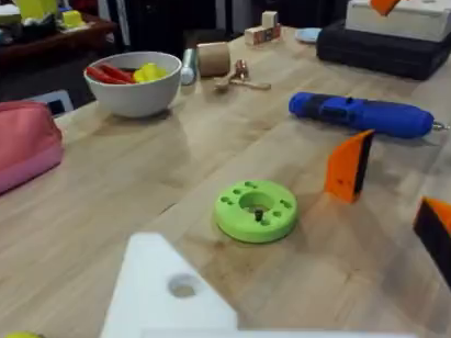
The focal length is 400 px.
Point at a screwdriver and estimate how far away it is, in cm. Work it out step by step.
Position in the image: (397, 120)
Edge pixels: (290, 102), (449, 128)
Size in pixels = √((449 − 290)² + (128 − 102)²) = 161 px
Real size ≈ 23.5 cm
Depth = focal length × real size ÷ size in pixels = 400 × 23.5 ÷ 161 = 58.4 cm
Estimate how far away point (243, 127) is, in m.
0.613
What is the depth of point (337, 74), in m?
0.782
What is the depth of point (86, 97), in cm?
281.5
